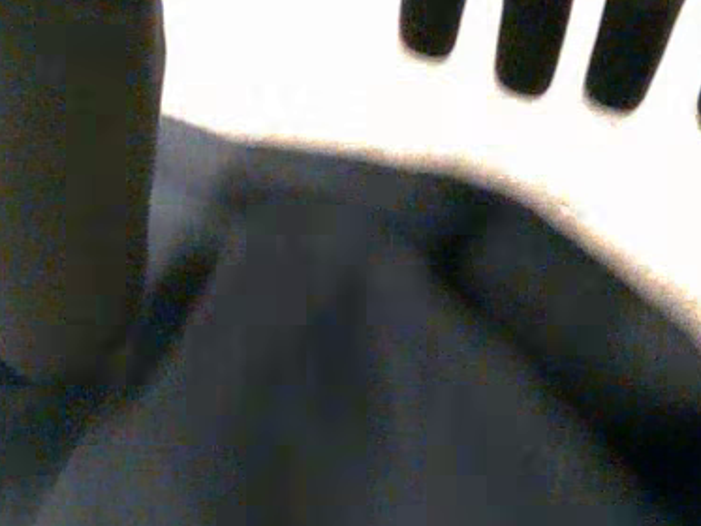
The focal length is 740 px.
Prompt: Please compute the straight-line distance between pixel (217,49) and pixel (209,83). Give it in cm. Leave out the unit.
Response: 2.7

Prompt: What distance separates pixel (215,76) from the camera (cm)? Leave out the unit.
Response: 58.4

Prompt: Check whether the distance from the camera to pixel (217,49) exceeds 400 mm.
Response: yep

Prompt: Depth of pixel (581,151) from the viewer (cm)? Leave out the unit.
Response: 50.5

